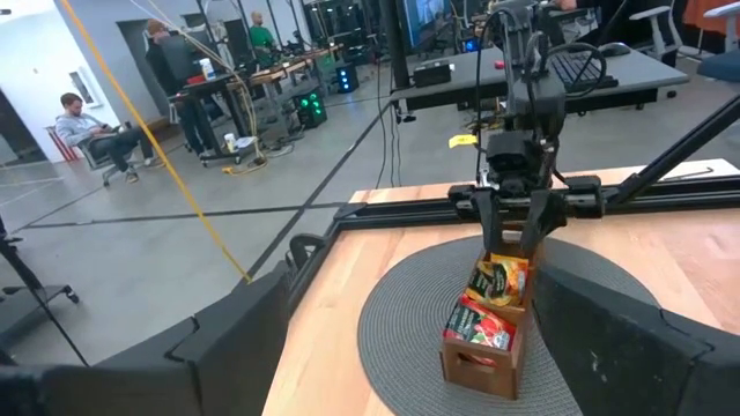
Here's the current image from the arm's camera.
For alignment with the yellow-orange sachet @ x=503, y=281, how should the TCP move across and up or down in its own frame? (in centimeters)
Translate 15.4 centimetres to the right and 18.9 centimetres down.
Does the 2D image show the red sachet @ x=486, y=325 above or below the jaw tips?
The red sachet @ x=486, y=325 appears below the jaw tips in the 2D image.
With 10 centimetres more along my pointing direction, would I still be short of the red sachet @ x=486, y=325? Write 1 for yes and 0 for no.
1
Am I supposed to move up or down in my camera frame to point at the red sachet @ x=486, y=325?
Go down to aim at the red sachet @ x=486, y=325.
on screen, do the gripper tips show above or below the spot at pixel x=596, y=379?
The gripper tips appear above the spot at pixel x=596, y=379 in the photo.
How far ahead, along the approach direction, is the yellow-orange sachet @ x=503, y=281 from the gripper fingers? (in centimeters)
Approx. 32.0 centimetres.
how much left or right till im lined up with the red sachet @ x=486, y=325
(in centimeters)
Looks like 11.6 centimetres to the right.
